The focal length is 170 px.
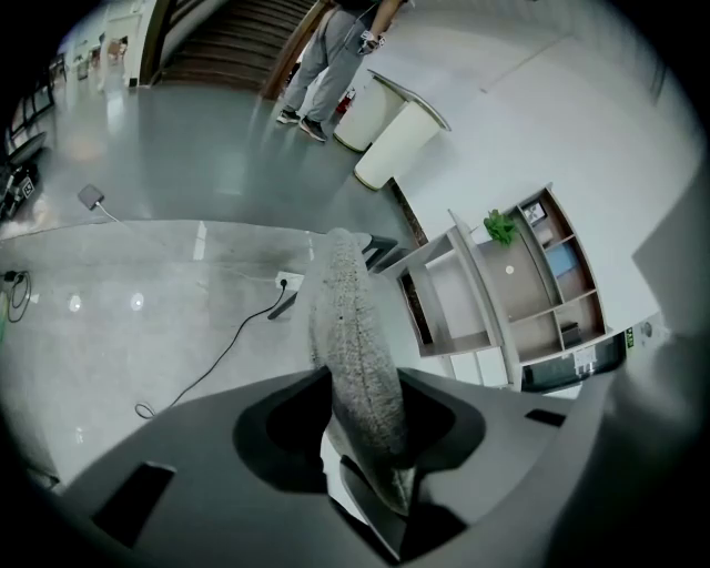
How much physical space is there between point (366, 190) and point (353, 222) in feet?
1.55

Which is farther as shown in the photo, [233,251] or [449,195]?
[449,195]

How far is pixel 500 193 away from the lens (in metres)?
0.81

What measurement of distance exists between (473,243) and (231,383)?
1.30m

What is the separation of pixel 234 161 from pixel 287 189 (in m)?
0.35

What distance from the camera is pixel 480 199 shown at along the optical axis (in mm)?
923

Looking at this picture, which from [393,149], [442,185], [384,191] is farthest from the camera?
[384,191]

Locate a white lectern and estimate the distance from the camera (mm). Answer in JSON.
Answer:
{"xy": [401, 139], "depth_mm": 920}

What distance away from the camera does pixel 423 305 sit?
1135 millimetres

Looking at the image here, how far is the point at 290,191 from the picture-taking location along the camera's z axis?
786 millimetres

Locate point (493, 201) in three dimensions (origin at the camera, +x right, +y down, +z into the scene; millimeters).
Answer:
(917, -556, 861)

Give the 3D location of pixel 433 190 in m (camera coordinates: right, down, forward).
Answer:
(0.640, -0.776, 1.196)

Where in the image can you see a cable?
[215, 363]

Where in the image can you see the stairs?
[232,39]

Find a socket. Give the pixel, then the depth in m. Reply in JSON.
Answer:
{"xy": [285, 283], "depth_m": 0.811}

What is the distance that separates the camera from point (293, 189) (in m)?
0.80

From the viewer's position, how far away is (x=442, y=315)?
1123 millimetres

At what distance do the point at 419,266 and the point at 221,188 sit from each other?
4.075 feet

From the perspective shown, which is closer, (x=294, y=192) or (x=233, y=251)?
(x=233, y=251)

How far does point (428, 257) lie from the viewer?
109.7cm

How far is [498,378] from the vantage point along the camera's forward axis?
23.88 inches
